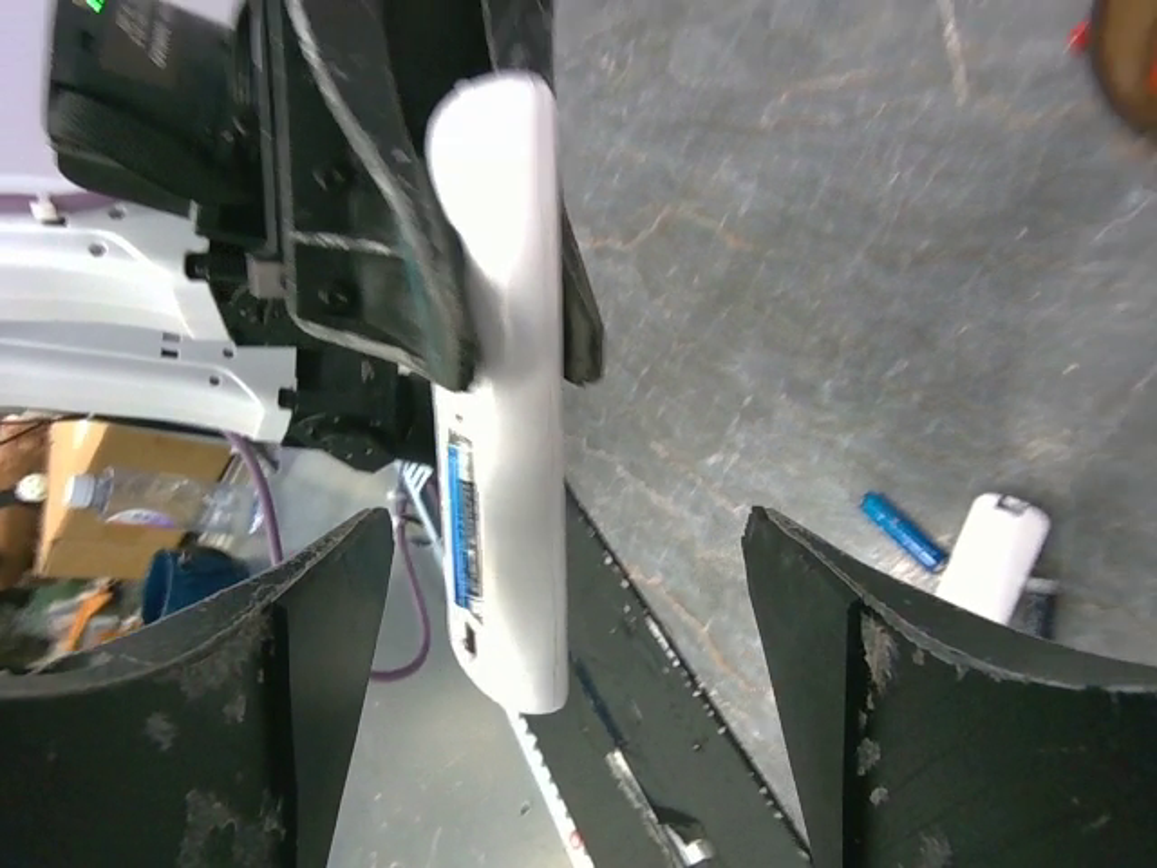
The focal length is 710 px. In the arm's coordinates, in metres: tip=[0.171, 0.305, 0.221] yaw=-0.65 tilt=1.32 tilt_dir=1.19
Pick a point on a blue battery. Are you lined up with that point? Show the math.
Blue battery: pixel (877, 507)
Where the gripper would land if lowered straight down: (564, 521)
Offset right in the image ≈ -0.011 m (as if seen from straight overhead; perspective puts the point's pixel right of the landing spot)
Offset up in the image ≈ 0.037 m
Image right, in the arm's axes = (cos(yaw), sin(yaw)) = (cos(-0.65), sin(-0.65)) = (0.796, -0.605)
Image up, in the arm's axes = (-sin(yaw), cos(yaw)) = (0.605, 0.796)
Move = offset right × image right + offset up × image up = -0.011 × (0.796, -0.605) + 0.037 × (0.605, 0.796) = (0.014, 0.036) m
New position = tip + move = (0.171, 0.305) + (0.014, 0.036) = (0.185, 0.341) m
Distance to move = √(0.014² + 0.036²) = 0.039 m
Lined up (within 0.02 m)? 0.039 ≥ 0.02, so no
